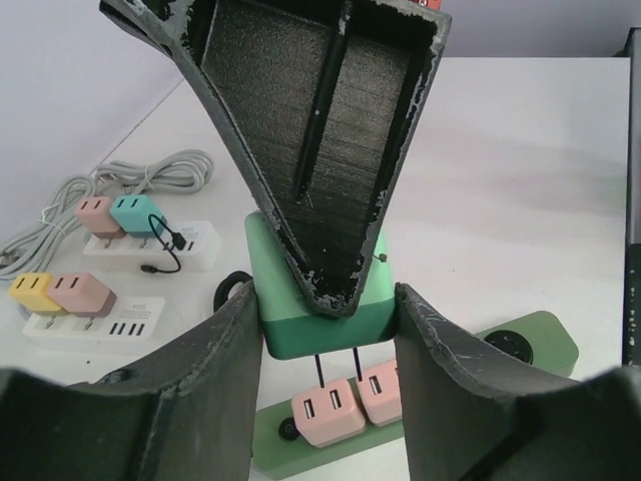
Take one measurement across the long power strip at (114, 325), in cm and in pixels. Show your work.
Actual span ~ 16.4 cm
Endpoints: (25, 325), (180, 325)
Apparent span = 180 - 25 = 155 px
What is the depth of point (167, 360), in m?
0.083
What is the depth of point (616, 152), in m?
0.453
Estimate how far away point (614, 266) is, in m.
0.373
